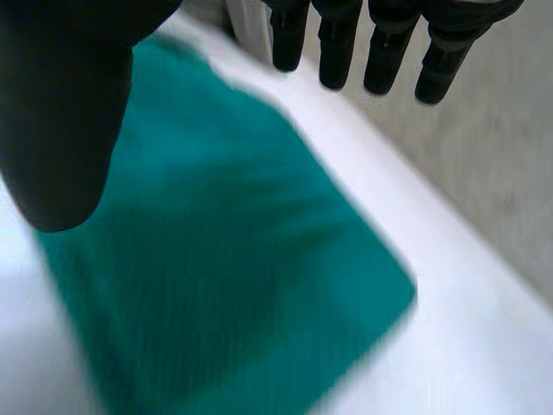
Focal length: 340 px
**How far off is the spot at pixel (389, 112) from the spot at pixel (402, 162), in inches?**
4.9

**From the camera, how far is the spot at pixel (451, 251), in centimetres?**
43.4

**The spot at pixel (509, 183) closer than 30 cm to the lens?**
no

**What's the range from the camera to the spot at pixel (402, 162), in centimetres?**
62.6

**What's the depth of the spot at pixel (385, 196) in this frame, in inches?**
16.6

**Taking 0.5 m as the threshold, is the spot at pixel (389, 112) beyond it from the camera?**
yes

